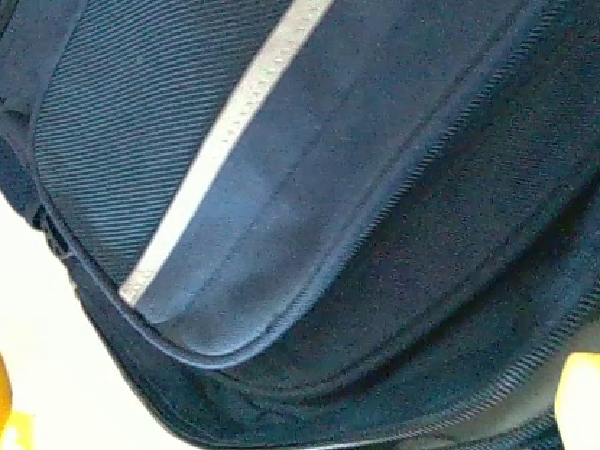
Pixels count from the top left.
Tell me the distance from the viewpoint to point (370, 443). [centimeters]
16.7 cm

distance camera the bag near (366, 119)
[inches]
6.4 in

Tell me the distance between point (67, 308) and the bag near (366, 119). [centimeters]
26.3 cm

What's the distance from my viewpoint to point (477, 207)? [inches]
6.3 in

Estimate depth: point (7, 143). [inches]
12.1 in

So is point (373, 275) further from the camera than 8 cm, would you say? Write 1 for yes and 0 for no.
1

